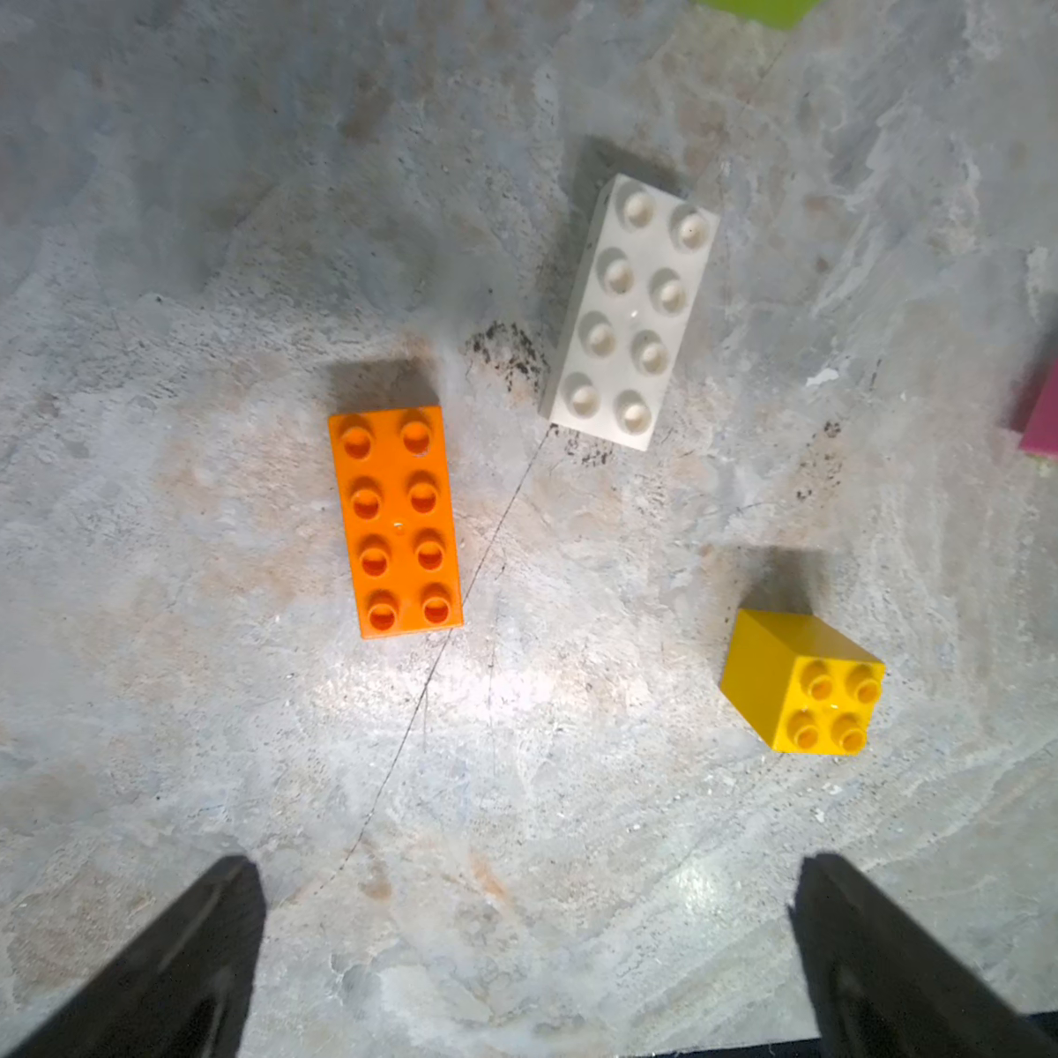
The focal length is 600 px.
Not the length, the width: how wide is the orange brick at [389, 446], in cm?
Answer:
Approx. 3.1 centimeters.
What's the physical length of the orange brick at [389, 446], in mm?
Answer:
Approx. 62 millimeters.
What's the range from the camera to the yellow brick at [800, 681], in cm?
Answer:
Approx. 18.8 centimeters.
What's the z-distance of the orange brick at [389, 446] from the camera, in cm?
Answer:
Approx. 16.9 centimeters.
